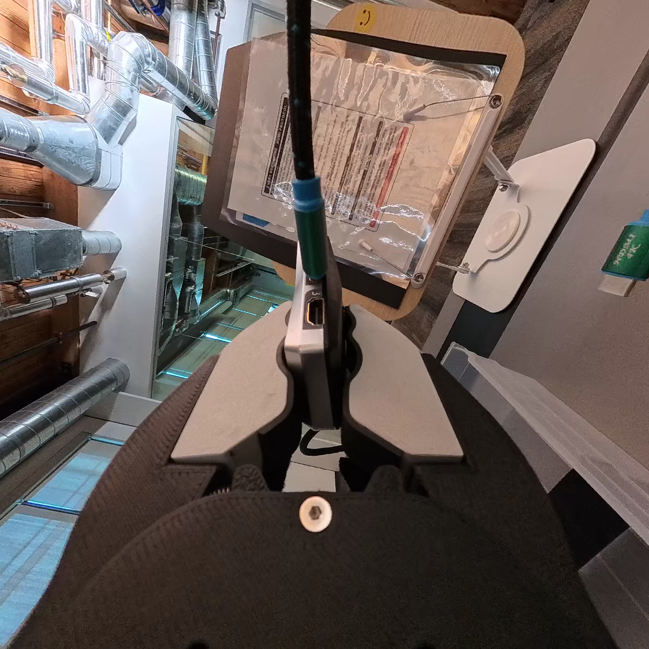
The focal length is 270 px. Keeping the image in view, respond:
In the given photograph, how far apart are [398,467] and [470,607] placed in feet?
0.082

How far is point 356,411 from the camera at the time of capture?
74 mm

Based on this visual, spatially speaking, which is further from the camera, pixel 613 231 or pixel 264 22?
pixel 264 22

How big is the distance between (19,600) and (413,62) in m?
3.337

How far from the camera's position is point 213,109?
2.838 meters

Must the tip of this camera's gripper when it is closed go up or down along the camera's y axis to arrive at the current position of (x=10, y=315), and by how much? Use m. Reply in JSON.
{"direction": "up", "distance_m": 0.054}

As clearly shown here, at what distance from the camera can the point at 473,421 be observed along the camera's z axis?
0.233 ft

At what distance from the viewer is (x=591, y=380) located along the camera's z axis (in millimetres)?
250

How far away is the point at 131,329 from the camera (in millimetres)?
2861

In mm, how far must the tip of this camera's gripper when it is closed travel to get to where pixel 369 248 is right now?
244

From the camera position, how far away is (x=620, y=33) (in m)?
0.322

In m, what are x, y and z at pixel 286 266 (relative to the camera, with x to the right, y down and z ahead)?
(-0.058, -0.090, 0.420)

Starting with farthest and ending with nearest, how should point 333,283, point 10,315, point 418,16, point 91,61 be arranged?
1. point 91,61
2. point 10,315
3. point 418,16
4. point 333,283

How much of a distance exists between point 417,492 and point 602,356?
297mm

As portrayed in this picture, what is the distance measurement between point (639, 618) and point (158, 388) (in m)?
3.867

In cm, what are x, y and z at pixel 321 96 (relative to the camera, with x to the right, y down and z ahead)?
(-0.3, -28.8, 34.3)

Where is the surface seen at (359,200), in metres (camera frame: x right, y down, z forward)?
(0.046, -0.165, 0.361)

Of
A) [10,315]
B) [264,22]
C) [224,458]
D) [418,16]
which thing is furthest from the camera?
[264,22]

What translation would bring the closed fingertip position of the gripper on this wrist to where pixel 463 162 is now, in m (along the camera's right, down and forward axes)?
(0.159, -0.175, 0.167)

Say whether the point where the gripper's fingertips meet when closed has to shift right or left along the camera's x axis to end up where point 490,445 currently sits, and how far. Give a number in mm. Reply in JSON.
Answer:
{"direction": "right", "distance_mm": 40}

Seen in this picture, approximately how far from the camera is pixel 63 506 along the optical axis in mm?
2326

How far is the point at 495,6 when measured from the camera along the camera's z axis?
6.584ft

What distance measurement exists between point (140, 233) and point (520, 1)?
3523mm

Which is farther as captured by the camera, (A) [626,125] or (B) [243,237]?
(B) [243,237]

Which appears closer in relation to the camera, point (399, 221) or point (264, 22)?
point (399, 221)

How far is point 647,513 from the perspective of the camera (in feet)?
0.456

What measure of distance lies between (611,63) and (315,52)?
0.352 m
